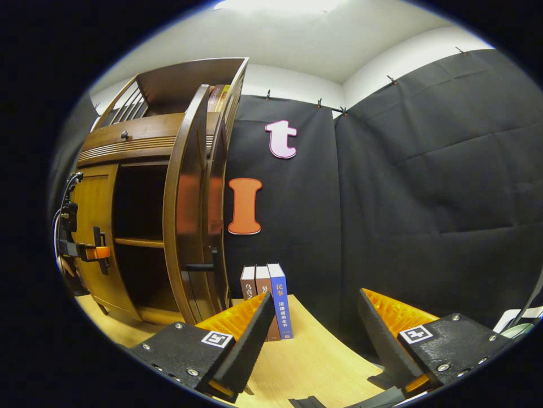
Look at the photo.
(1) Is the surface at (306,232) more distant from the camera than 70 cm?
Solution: Yes.
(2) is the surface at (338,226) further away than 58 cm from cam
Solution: Yes.
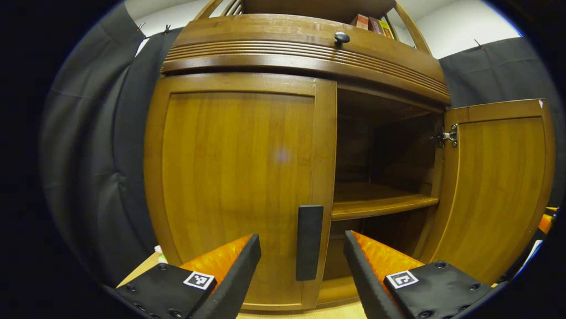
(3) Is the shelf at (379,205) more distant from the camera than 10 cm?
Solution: Yes.
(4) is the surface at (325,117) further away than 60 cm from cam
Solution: No.
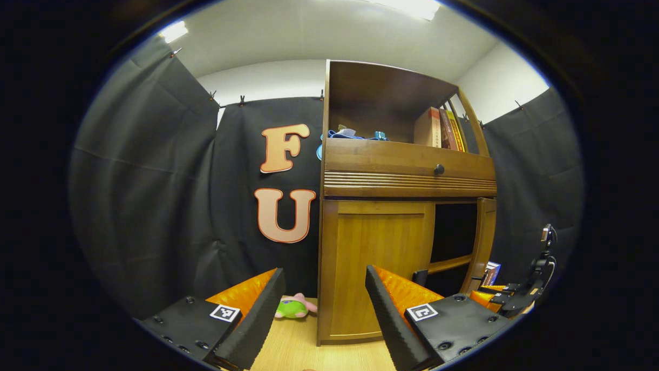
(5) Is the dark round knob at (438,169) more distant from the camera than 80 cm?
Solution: No.
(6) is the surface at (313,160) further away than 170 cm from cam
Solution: No.
